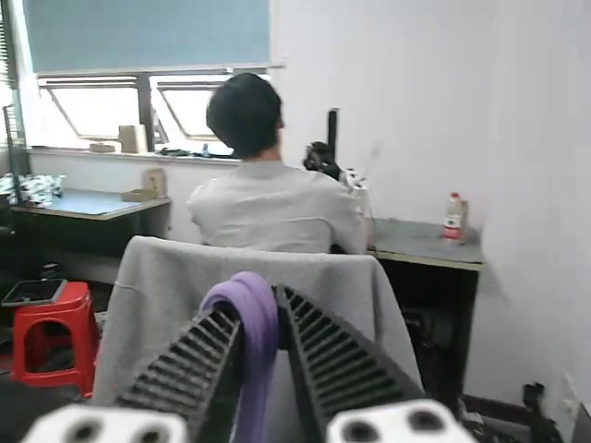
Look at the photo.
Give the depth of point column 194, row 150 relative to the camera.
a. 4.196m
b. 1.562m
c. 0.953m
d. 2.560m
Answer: d
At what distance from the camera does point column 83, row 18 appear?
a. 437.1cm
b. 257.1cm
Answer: b
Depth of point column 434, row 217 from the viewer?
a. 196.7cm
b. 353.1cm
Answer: a
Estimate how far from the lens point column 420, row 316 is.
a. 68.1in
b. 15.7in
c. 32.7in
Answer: a
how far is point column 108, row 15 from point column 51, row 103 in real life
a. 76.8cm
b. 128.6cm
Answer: a
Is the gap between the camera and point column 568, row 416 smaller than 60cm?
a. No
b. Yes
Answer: a
